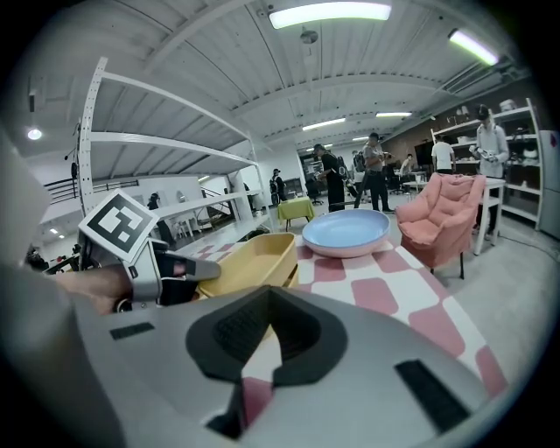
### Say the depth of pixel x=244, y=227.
152.0 cm from the camera.

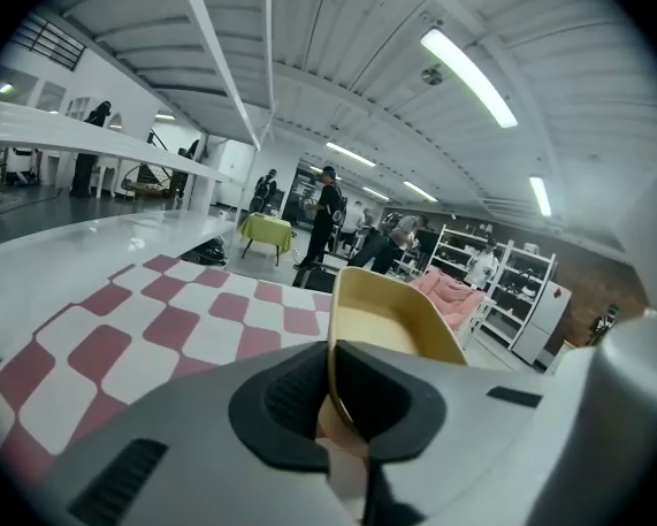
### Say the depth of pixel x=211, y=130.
118.5 cm from the camera.

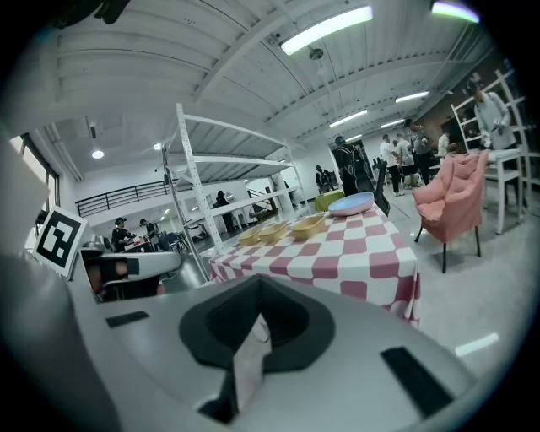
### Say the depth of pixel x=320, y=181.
456.4 cm from the camera.

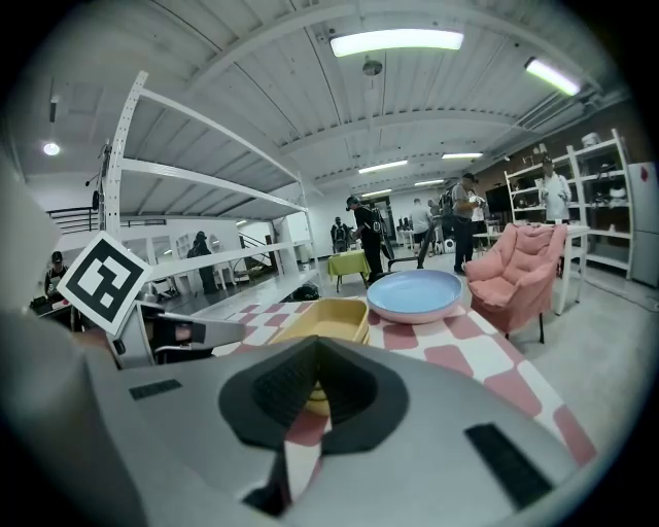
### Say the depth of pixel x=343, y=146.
288.6 cm from the camera.

